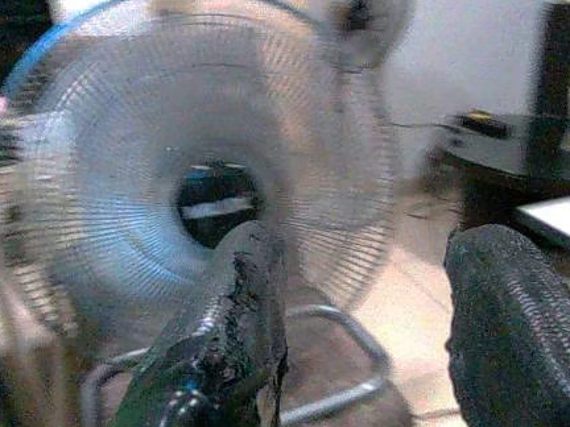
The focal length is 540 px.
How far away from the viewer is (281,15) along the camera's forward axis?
0.582 meters

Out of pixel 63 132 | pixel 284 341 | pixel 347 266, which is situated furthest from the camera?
pixel 347 266

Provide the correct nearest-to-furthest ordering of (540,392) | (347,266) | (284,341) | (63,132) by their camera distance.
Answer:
1. (540,392)
2. (284,341)
3. (63,132)
4. (347,266)

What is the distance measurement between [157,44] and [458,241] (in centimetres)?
53.1

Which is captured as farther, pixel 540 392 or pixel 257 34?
pixel 257 34

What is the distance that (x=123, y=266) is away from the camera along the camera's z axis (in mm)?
570

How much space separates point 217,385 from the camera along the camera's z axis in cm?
6.3

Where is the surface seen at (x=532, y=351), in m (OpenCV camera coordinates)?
(0.030, 0.017, 0.063)

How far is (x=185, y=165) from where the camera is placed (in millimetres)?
566

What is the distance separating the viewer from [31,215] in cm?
55.6

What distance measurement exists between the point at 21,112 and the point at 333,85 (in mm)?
321

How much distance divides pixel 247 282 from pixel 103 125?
1.695 feet

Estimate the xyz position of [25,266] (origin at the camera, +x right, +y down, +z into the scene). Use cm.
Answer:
(-26.1, 5.4, 56.6)

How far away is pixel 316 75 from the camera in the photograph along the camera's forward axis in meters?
0.595

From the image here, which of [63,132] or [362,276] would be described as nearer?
[63,132]

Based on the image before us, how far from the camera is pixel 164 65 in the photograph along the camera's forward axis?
1.849 ft

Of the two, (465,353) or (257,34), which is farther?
(257,34)

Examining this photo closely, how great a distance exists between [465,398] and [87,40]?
563mm

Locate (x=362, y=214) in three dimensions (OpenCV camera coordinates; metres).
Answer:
(0.093, 0.001, 0.634)

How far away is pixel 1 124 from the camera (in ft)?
1.793

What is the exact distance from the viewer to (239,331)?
69 mm

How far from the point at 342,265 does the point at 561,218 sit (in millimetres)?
252

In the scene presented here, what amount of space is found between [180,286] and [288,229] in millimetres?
133
